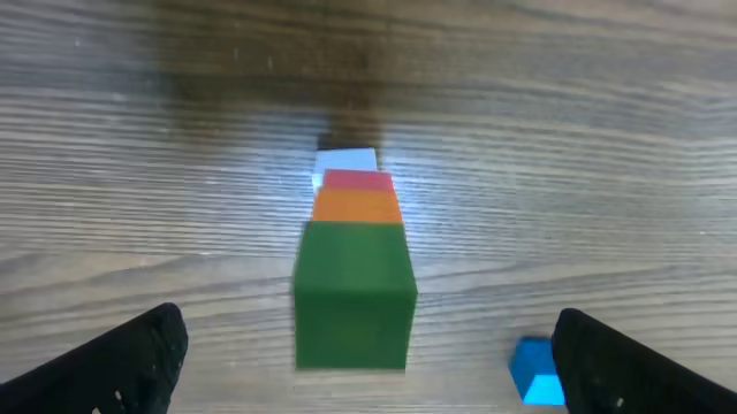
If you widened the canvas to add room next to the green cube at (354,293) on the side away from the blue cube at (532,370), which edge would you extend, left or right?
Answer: left
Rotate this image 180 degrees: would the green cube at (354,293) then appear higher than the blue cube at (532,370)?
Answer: no
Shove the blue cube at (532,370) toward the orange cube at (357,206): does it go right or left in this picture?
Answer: left
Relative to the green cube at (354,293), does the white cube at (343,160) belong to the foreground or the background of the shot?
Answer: the background
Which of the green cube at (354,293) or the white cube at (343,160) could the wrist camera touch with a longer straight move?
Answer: the white cube
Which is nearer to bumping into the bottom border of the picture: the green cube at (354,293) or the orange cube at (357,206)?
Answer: the green cube
